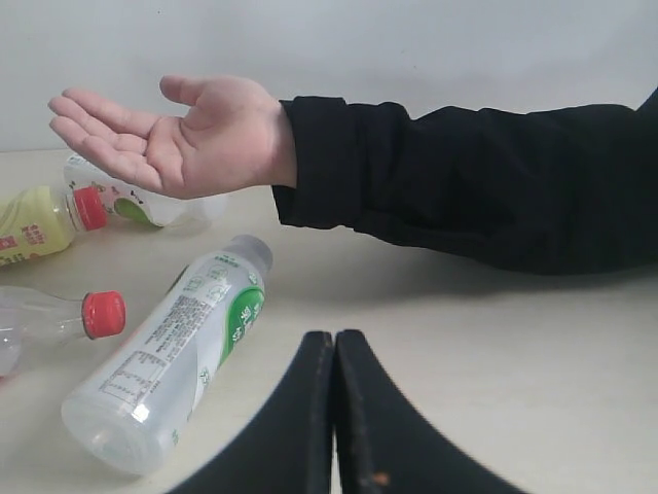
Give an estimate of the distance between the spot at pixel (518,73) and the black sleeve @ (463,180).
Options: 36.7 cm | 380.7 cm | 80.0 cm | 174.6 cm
36.7 cm
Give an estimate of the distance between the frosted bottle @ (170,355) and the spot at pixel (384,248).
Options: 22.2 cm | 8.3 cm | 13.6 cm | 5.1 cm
22.2 cm
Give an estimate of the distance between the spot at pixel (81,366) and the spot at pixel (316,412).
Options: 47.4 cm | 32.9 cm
32.9 cm
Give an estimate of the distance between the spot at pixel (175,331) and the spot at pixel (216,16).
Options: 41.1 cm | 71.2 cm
41.1 cm
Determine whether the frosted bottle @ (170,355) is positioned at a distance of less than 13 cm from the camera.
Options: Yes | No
No
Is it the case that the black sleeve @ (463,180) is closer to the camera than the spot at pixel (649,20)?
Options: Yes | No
Yes
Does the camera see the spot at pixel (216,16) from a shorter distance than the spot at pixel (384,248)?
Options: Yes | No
No
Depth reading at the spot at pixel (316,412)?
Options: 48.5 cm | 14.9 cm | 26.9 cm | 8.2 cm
8.2 cm
